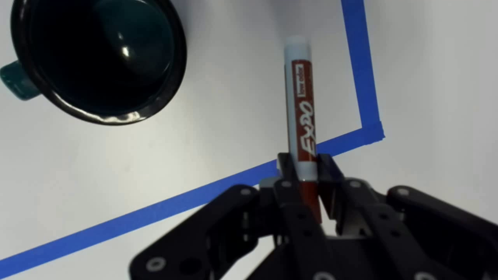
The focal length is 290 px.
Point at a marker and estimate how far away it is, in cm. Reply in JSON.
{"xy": [301, 133], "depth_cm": 16.3}
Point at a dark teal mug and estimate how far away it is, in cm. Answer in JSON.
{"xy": [101, 48], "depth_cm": 25.6}
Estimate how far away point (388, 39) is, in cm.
31.0
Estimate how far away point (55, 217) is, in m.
0.314
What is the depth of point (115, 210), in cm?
32.4
